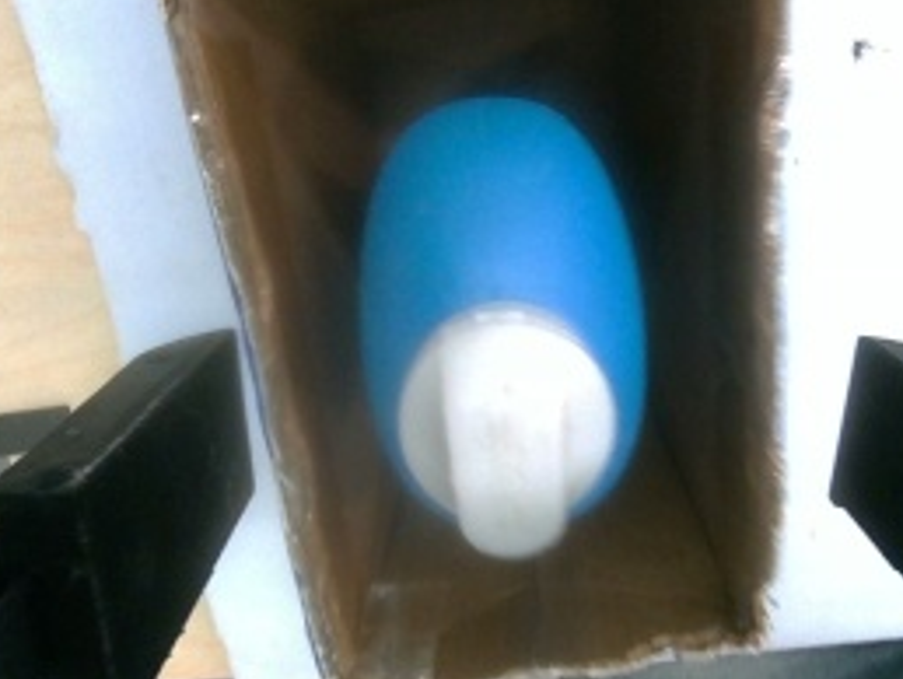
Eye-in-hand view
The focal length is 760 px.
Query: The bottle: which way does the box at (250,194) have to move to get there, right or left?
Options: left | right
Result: right
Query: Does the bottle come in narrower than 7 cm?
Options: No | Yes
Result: Yes
